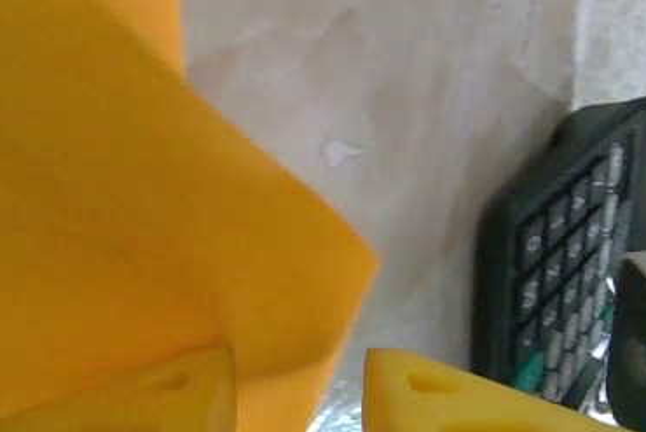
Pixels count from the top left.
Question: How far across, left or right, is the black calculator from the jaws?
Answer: Right: 4.8 inches.

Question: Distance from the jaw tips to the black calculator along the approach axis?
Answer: 6.5 inches.

